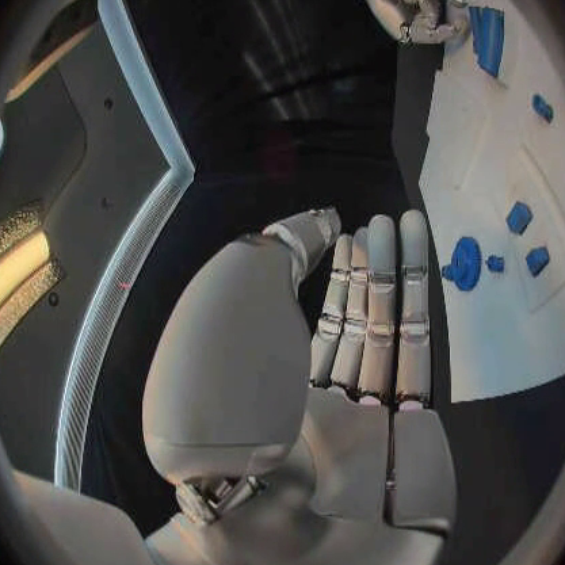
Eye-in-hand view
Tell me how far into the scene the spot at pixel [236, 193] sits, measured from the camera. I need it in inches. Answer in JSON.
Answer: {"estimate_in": 43.4}
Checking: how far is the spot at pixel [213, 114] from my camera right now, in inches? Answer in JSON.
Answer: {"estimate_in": 43.4}
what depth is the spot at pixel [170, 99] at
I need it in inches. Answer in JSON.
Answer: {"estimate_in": 45.0}
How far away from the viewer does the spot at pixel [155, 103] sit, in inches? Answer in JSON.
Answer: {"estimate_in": 42.4}
